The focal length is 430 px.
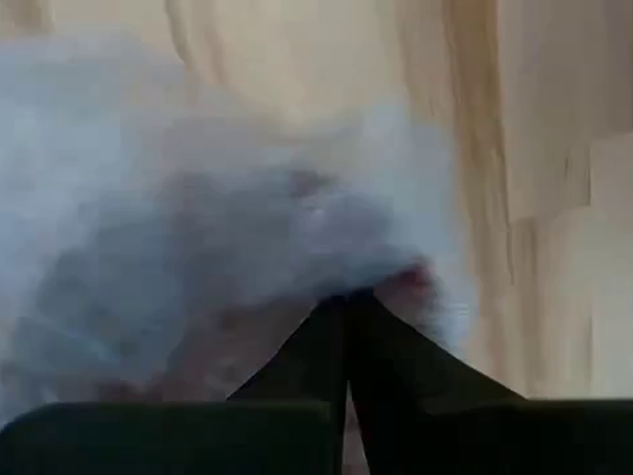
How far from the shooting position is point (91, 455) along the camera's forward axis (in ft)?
0.113

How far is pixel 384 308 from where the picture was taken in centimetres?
9.4

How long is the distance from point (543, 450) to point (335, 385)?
0.033m

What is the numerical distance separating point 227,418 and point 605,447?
0.102 ft

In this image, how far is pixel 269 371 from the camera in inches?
2.52

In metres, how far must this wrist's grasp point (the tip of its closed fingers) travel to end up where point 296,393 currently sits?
0.052

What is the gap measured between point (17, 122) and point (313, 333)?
0.072m

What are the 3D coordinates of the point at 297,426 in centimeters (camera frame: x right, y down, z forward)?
(-0.2, 1.5, 3.4)

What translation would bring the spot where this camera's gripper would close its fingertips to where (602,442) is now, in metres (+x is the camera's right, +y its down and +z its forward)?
(0.014, -0.002, -0.074)

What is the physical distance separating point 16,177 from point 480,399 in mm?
93

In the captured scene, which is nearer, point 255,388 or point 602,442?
point 602,442

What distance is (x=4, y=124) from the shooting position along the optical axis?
8.4cm

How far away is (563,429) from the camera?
0.035m

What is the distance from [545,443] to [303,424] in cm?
2.0

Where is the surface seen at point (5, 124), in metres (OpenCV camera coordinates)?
(-0.062, -0.022, 0.084)

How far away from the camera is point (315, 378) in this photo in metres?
0.063

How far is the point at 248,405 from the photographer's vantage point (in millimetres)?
35

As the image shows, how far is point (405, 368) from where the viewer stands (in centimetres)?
6.6

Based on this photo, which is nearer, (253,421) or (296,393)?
(253,421)

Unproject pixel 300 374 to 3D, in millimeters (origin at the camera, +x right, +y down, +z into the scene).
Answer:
(-2, 20, 63)

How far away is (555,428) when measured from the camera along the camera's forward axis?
0.113 feet
